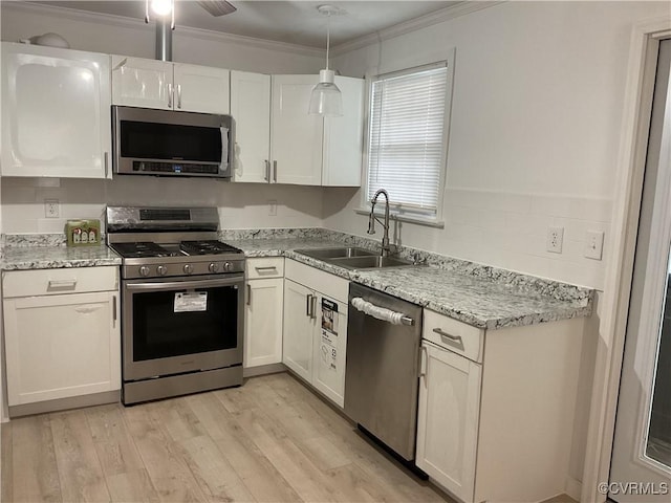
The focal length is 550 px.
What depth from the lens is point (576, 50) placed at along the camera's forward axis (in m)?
2.44

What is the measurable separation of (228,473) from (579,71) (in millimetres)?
2447

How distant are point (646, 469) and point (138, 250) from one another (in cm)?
291

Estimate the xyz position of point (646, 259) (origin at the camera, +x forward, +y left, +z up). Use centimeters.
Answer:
(229, -130, -3)

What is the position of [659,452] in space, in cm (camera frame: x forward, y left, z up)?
(233, -138, -85)

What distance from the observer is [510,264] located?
279 centimetres

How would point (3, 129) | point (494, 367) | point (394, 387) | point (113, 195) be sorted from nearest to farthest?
point (494, 367), point (394, 387), point (3, 129), point (113, 195)

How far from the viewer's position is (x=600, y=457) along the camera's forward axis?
2.42 m

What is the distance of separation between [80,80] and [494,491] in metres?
3.11

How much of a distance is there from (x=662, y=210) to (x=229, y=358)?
2579 mm

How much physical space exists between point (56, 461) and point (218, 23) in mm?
2768

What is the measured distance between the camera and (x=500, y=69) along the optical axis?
2816 millimetres

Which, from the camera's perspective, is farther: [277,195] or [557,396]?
[277,195]

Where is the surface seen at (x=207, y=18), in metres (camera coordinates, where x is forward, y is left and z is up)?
(3.51, 0.82, 1.49)

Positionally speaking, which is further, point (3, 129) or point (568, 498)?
point (3, 129)

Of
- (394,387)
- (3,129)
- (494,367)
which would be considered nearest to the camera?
(494,367)

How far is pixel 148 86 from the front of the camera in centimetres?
342

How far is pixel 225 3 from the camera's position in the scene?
8.37ft

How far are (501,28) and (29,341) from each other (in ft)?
9.94

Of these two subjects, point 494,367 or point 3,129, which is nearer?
point 494,367

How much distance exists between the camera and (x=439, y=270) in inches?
125

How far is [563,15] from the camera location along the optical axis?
8.14ft

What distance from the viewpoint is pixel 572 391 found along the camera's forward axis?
8.10 ft
